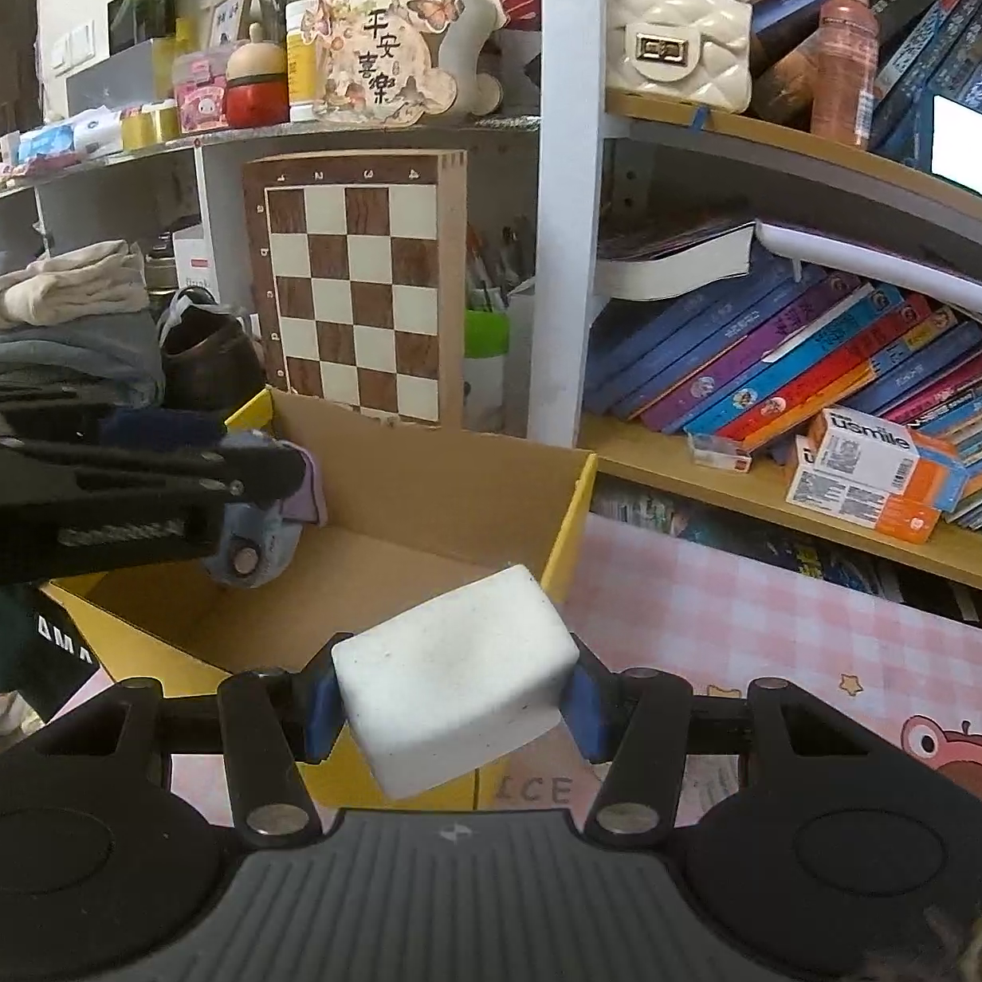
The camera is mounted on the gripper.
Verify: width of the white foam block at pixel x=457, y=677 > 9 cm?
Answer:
no
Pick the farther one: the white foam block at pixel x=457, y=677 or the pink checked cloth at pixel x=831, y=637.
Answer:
the pink checked cloth
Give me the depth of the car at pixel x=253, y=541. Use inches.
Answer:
8.6 in
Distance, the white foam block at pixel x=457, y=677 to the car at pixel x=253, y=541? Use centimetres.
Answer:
13.2 cm
